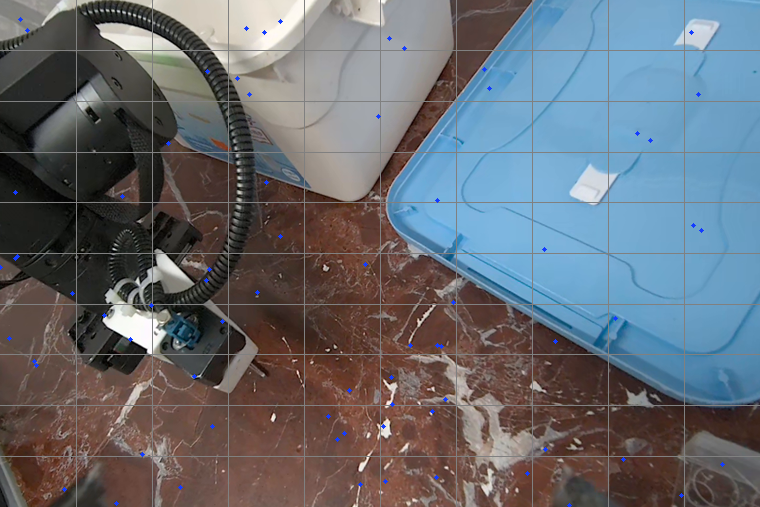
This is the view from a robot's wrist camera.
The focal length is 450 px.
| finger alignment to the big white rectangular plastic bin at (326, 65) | Right by 0.2 inches and up by 2.1 inches. |
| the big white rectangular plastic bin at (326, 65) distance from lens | 11.0 inches. |
